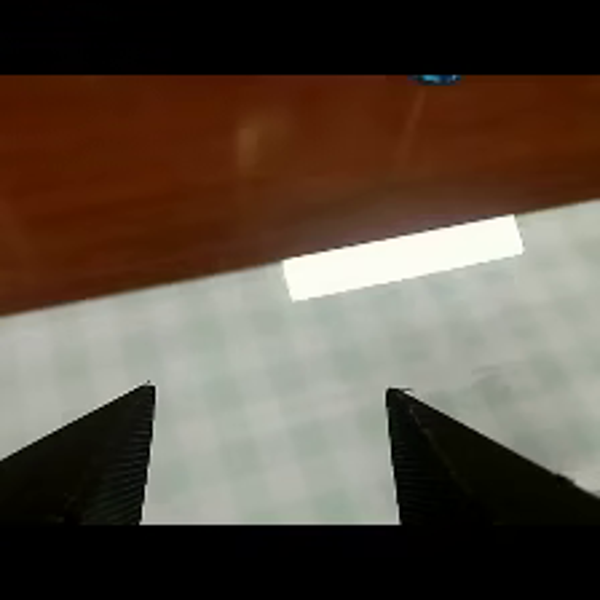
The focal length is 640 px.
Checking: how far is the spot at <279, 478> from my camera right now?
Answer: 0.659 m.
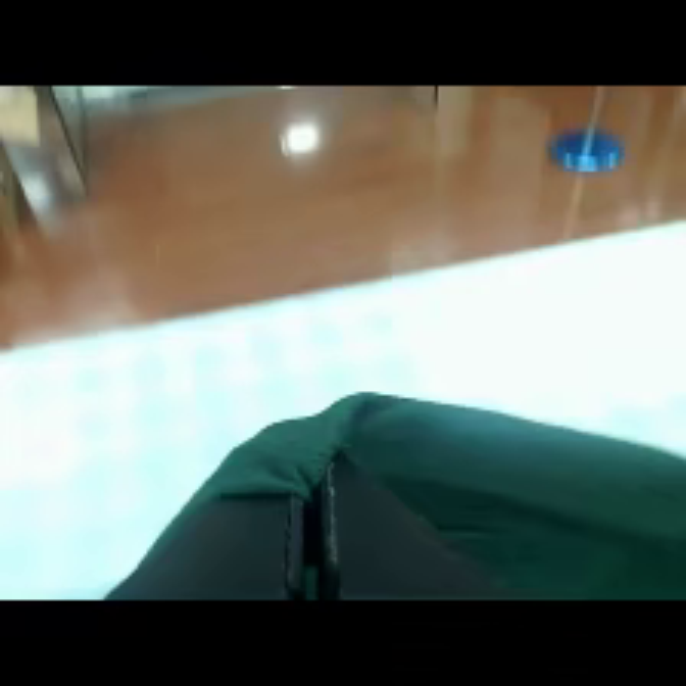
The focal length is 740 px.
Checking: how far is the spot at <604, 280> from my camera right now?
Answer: 0.994 m.
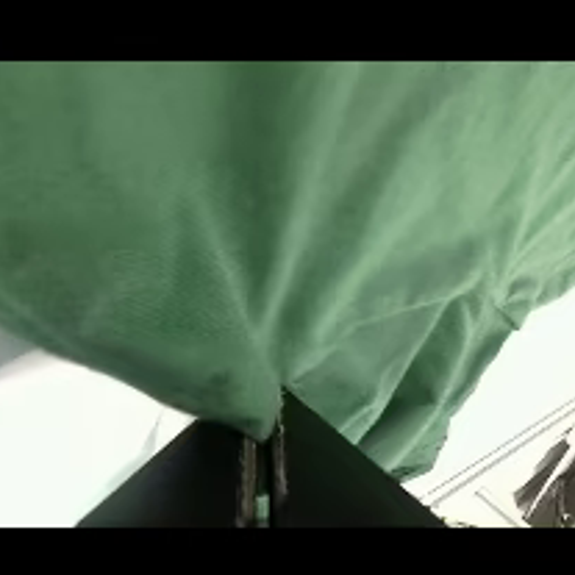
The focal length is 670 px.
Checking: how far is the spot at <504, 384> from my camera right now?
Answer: 0.384 m.
